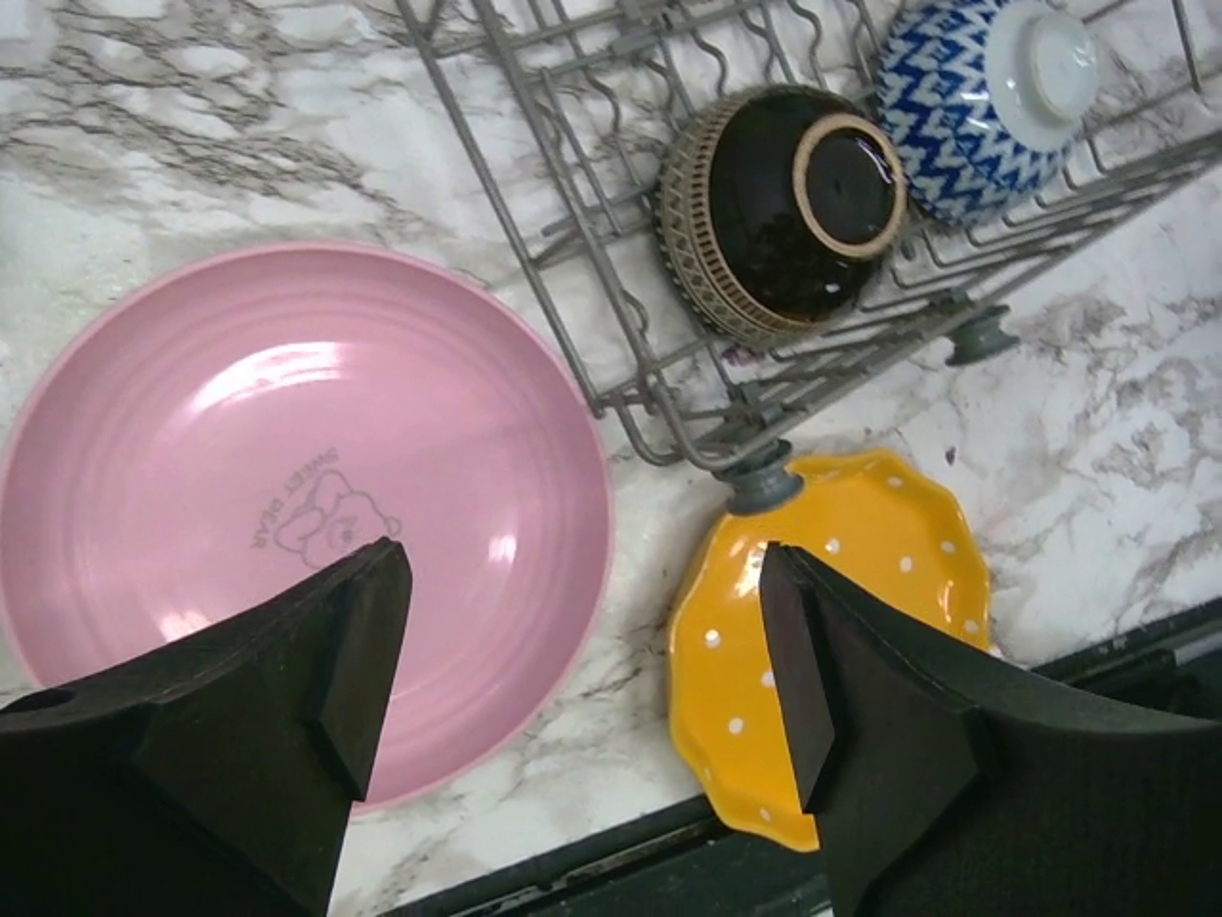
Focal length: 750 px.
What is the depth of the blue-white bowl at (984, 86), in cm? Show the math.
Real span ≈ 9.3 cm
Edge pixels: (877, 113), (1085, 113)
Span in the image = 1085 − 877 = 208 px
Distance = focal length × real span / span in the image = 750 × 9.3 / 208 = 33.5 cm
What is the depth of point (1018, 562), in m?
0.443
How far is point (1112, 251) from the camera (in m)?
0.460
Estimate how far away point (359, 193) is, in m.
0.286
